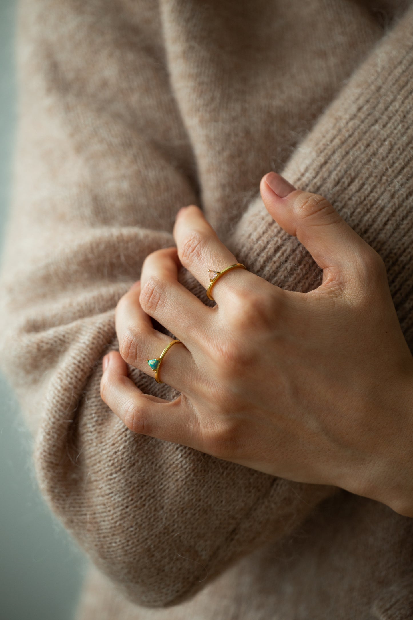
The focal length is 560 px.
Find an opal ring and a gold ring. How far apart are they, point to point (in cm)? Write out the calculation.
Opal ring: at (218, 275), depth ≈ 23.9 cm
Gold ring: at (159, 359), depth ≈ 24.3 cm
Offset across the image ≈ 4.4 cm
Depth offset = 24.3 - 23.9 = 0.4 cm
Total distance = √(offset across the image² + depth offset²) = √(4.4² + 0.4²) = 4.4 cm
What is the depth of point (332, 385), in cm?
24.1
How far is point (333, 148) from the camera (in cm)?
26.8
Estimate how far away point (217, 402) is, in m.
0.236
